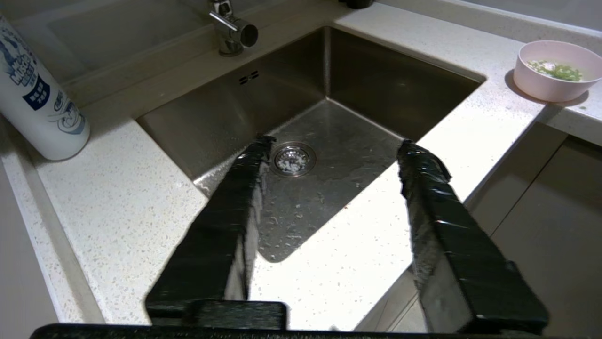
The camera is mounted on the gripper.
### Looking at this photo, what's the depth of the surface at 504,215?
About 685 mm

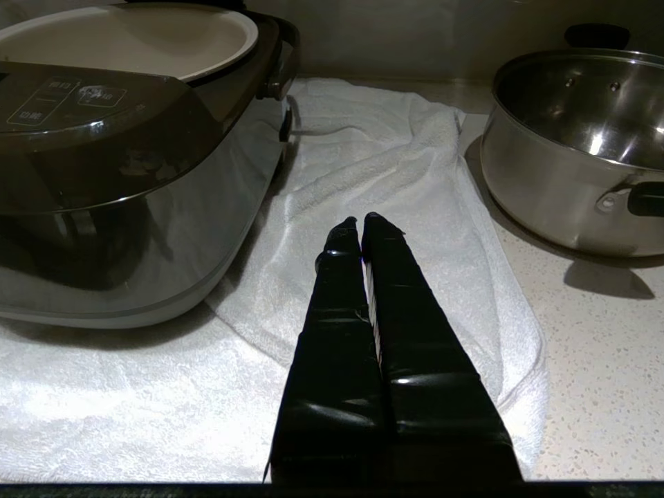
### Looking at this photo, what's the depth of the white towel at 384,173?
About 510 mm

